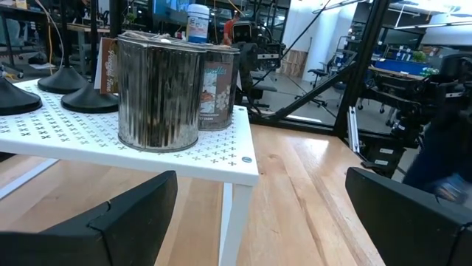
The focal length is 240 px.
How far above or below the gripper's pointing line does the tag at x=108, y=47 sit in the in-hand camera?
Answer:
Up by 5.7 cm.
Relative to the gripper's current aim, how far over and up or down is the round dark-rimmed holder at x=84, y=100?
Answer:
Left by 18.7 cm, up by 0.0 cm.
Check whether the tag at x=108, y=47 lies right of the TCP. (yes/no)
Answer:
No.
